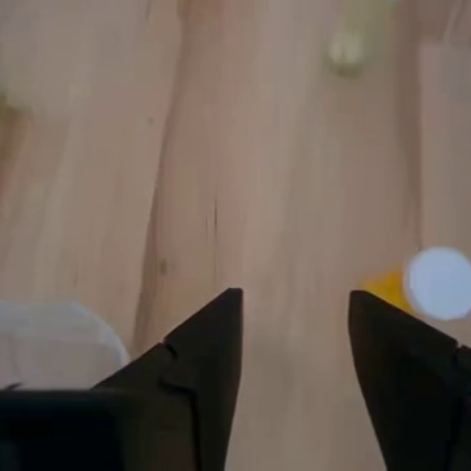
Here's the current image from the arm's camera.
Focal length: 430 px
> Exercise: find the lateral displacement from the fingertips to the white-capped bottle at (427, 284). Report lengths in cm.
Right by 4.8 cm.
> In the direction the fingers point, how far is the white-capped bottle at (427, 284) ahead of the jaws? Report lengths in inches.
1.5 in.
